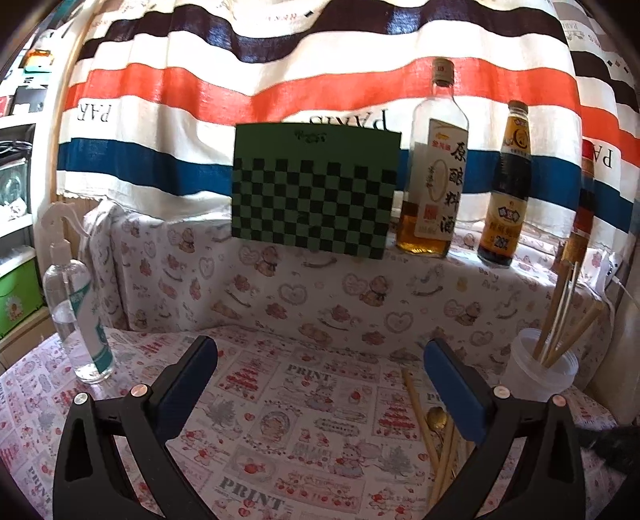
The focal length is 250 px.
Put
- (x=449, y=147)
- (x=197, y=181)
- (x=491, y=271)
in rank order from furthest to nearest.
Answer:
1. (x=197, y=181)
2. (x=491, y=271)
3. (x=449, y=147)

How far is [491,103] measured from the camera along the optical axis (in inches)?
8.57

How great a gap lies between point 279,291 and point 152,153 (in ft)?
0.946

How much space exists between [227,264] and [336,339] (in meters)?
0.174

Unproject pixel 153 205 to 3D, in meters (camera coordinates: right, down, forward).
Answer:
(-0.248, -0.093, 0.300)

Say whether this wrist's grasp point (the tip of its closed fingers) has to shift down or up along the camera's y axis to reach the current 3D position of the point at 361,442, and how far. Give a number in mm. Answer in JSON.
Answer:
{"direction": "down", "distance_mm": 132}

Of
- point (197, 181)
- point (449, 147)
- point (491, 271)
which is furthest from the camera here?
point (197, 181)

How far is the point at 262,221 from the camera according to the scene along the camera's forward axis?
25.9 cm

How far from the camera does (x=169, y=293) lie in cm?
35.7

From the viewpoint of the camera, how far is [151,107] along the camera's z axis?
0.255 m

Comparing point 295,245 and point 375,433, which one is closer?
point 375,433

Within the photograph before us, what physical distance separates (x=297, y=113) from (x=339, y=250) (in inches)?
8.50

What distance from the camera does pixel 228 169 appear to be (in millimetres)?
313

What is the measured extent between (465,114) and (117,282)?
653 mm

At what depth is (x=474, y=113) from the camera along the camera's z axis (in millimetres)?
230

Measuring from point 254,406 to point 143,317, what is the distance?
297mm

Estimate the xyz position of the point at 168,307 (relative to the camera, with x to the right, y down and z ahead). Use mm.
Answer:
(-262, 69, 368)

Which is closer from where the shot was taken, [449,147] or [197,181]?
[449,147]

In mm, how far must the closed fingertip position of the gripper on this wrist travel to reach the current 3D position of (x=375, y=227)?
142

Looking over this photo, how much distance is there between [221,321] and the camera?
34.4 centimetres

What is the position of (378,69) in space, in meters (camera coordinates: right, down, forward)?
(0.086, -0.285, 0.262)

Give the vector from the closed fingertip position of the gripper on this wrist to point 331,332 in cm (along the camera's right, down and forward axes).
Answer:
(1.7, 5.0, 18.1)

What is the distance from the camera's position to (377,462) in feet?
0.545

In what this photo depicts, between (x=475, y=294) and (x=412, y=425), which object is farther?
(x=475, y=294)

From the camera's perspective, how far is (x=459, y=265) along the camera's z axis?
259 millimetres

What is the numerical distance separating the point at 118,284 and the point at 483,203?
0.653 meters

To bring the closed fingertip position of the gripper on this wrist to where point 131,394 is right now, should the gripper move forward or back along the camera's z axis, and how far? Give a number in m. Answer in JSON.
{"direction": "back", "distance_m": 0.073}
